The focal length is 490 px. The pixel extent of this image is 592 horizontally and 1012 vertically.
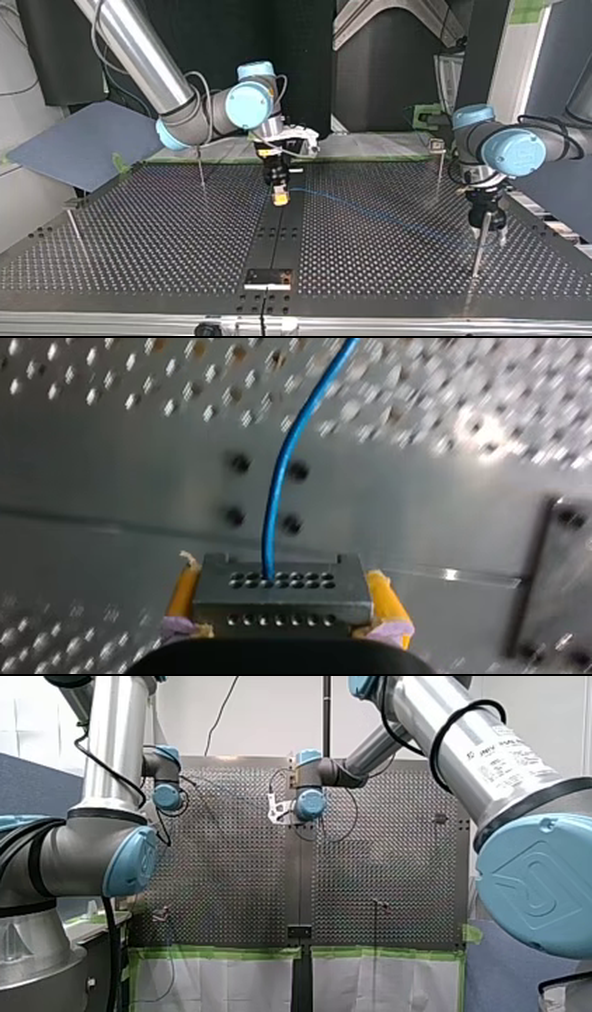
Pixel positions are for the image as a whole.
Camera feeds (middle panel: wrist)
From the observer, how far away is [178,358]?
0.800 ft

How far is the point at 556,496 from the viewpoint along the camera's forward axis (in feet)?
0.85

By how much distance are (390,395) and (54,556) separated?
200mm

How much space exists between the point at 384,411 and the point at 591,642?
0.553 ft

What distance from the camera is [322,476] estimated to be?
0.26m

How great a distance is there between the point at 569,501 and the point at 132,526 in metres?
0.23

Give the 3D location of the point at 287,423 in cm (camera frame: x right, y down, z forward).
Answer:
(-0.5, -4.2, 25.1)

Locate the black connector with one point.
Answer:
(280, 593)

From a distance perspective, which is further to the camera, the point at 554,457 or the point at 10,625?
the point at 10,625

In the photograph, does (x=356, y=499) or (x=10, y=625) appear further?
(x=10, y=625)

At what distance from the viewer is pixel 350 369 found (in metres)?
0.24

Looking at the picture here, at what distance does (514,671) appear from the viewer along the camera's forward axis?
0.932 ft

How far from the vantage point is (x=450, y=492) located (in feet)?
0.85

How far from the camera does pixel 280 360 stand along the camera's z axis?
0.24m

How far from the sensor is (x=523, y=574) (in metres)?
0.27

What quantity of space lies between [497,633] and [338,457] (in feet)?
0.44

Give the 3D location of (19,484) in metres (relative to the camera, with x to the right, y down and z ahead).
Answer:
(-0.149, -0.012, 0.262)

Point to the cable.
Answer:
[281, 464]
